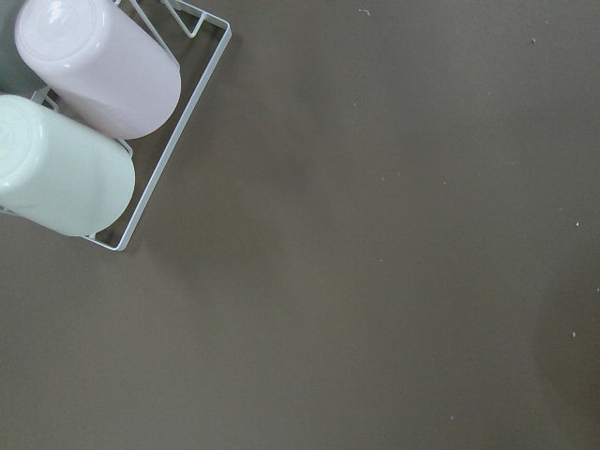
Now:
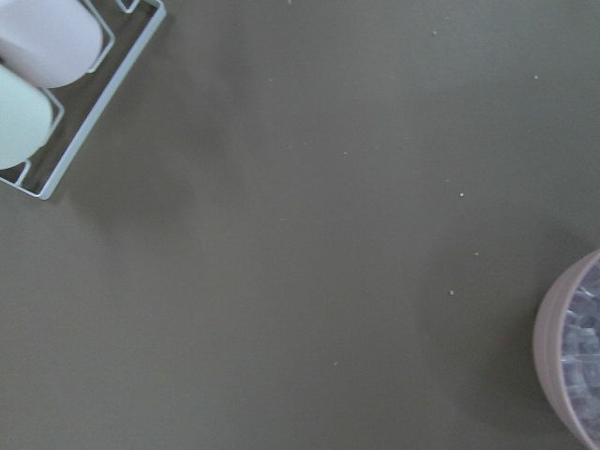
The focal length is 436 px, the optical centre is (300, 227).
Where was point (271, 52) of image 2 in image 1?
[353, 71]
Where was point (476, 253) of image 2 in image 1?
[599, 287]
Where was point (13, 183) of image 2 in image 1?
[87, 236]
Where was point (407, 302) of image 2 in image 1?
[524, 346]
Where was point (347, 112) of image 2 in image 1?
[443, 133]
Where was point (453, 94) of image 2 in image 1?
[561, 105]
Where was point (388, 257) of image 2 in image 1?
[500, 296]
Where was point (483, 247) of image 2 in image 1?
out of view
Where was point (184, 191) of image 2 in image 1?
[269, 234]
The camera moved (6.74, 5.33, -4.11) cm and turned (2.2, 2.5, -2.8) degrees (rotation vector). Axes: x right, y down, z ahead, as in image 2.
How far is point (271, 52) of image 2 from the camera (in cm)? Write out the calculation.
In image 1: (353, 71)
Lens distortion: small
Without the rotation = (353, 71) rotated by (-2.2, -2.5, 2.8) degrees = (340, 93)
Shift in x = 340 - 271 = 69 px
Pixels from centre = 340 - 300 = 40 px
Depth = (focal length * move right - pixels from centre * move ahead) / shift = (436 * 6.74 - 40 * (-4.11)) / 69 = (2938.64 - (-164.4)) / 69 = 3103.04 / 69 = 45.0 cm
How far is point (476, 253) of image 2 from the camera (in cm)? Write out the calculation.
In image 1: (599, 287)
Lens distortion: small
Without the rotation = (599, 287) rotated by (-2.2, -2.5, 2.8) degrees = (570, 316)
Shift in x = 570 - 476 = 94 px
Pixels from centre = 570 - 300 = 270 px
Depth = (focal length * move right - pixels from centre * move ahead) / shift = (436 * 6.74 - 270 * (-4.11)) / 94 = (2938.64 - (-1109.7)) / 94 = 4048.34 / 94 = 43.1 cm
